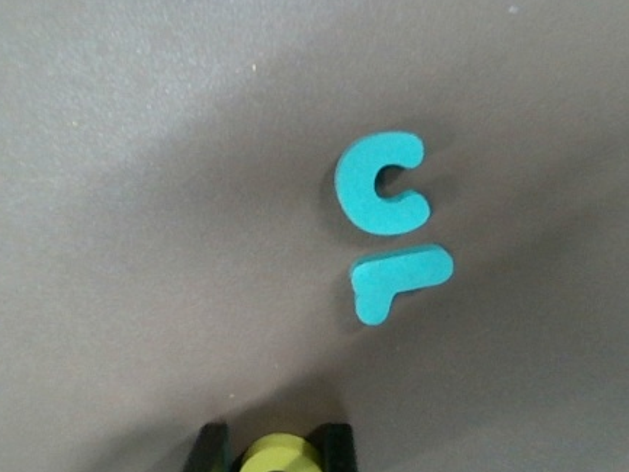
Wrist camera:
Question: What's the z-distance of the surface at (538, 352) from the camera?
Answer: Estimated at 6.0 in.

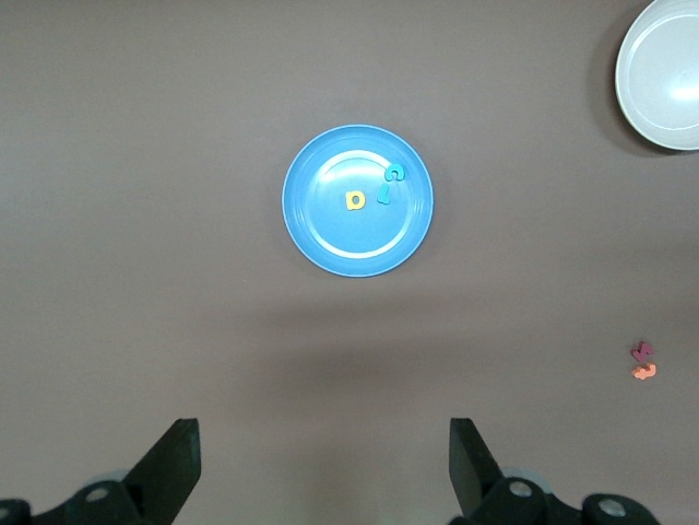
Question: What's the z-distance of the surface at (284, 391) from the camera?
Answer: Estimated at 24.4 in.

